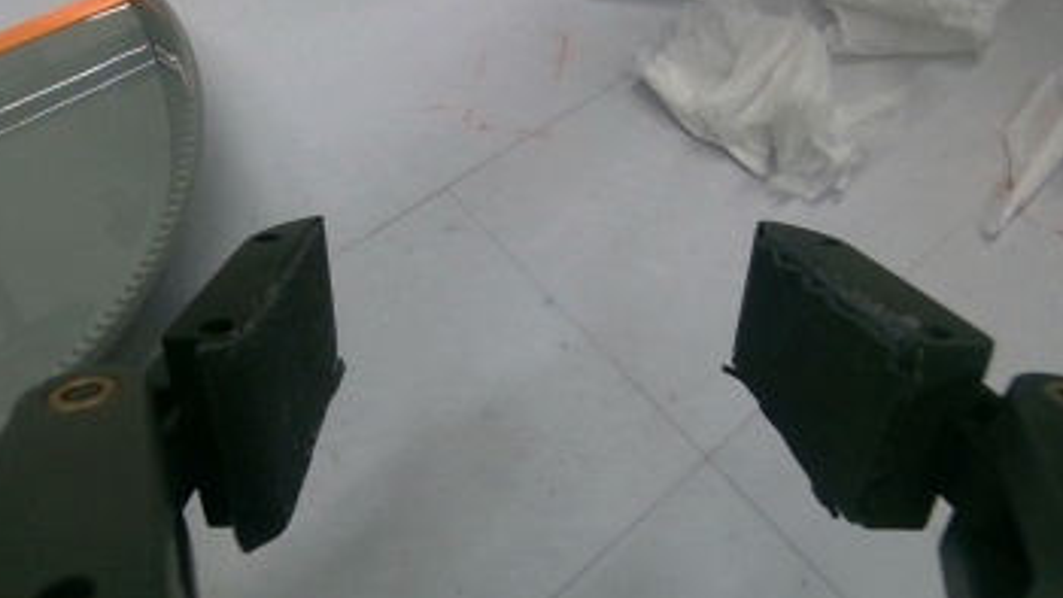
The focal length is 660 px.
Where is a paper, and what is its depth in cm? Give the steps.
Location: (912, 13)
Edges: (833, 9), (1000, 9)
Size in pixels = 1000 - 833 = 167 px
Real size ≈ 4.7 cm
Depth = focal length * real size / size in pixels = 660 * 4.7 / 167 = 18.6 cm
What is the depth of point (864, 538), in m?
0.130
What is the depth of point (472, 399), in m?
0.144
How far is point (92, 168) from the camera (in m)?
0.173
